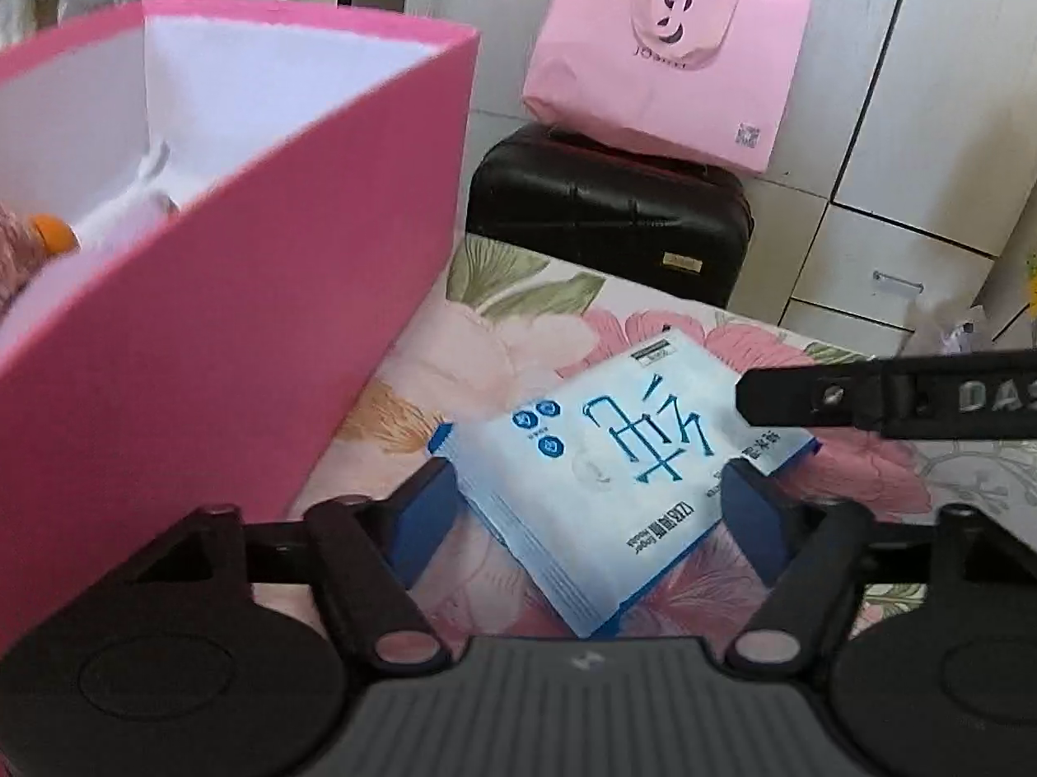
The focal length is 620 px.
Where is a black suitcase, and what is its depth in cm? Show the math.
Pixel: (665, 225)
Endpoints: (478, 167), (747, 246)
Apparent size = √((747 − 478)² + (246 − 167)²) = 280 px
Actual size ≈ 34.3 cm
Depth = focal length × actual size ÷ apparent size = 620 × 34.3 ÷ 280 = 76.0 cm
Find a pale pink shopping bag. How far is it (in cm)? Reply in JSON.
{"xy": [660, 53], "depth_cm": 69.7}
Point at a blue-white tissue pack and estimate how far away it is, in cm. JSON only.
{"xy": [597, 481], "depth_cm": 17.9}
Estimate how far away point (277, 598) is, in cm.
14.2
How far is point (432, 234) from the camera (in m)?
0.249
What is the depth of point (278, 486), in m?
0.157
